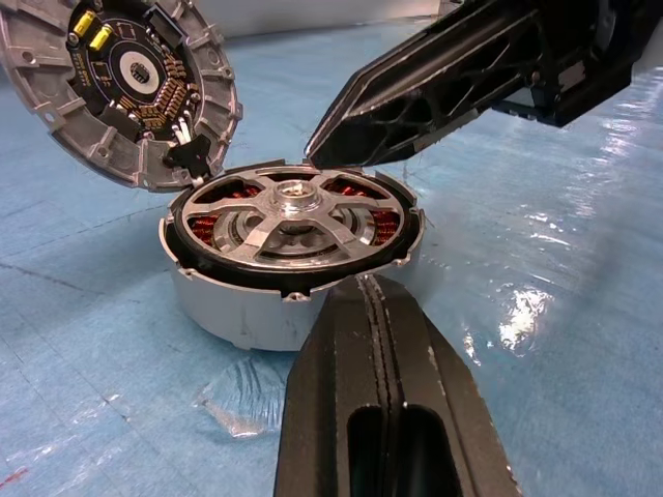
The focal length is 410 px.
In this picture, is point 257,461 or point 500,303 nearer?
point 257,461

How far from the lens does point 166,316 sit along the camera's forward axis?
0.522 feet

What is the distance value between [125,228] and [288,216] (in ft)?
0.354

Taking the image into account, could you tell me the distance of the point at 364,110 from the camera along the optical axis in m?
0.116

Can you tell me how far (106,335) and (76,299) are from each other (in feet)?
0.091

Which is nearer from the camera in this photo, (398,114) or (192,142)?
(398,114)

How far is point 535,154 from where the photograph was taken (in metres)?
0.294

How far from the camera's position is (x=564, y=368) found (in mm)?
138

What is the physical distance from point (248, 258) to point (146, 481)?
0.066 m

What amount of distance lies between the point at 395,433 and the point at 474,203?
19.2 cm

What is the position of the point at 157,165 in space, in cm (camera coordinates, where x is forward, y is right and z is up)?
(15.8, -6.7, 3.4)

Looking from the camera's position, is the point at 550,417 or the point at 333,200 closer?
the point at 550,417

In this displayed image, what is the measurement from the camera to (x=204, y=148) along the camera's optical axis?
0.568 feet

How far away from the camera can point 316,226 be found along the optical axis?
0.462 ft

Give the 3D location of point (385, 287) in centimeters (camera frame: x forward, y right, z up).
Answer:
(8.7, 1.2, -0.7)

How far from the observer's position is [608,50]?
0.373 ft

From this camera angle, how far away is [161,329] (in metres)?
0.153

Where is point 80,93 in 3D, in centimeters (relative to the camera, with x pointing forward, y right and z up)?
(14.0, -8.6, 5.5)

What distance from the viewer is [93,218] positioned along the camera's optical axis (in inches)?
8.32

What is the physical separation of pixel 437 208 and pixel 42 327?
0.618ft
